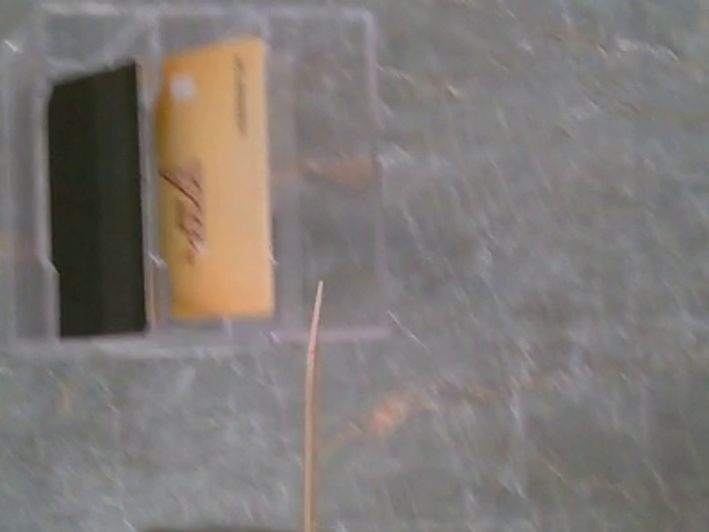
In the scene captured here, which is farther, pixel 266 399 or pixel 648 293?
pixel 648 293

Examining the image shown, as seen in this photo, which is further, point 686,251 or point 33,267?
point 686,251

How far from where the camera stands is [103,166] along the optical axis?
219 millimetres

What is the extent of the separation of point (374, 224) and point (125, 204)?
11.0 cm

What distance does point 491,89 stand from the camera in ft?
1.059

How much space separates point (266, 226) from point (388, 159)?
98mm

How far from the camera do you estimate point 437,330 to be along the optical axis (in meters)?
0.299

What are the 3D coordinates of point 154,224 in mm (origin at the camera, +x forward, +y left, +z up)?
(214, 61, 13)

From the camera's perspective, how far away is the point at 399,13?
310 mm

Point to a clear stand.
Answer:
[327,170]

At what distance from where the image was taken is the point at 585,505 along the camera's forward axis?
316mm

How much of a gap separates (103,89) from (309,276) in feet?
0.338

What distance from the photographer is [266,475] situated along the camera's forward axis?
0.263m

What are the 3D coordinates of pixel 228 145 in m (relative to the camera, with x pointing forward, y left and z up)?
(0.221, 0.039, 0.037)

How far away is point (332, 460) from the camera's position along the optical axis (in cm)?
27.4

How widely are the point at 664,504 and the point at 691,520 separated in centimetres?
1.8

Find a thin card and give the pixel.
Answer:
(311,440)

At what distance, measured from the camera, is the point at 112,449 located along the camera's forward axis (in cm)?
24.3

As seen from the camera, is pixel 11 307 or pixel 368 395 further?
pixel 368 395
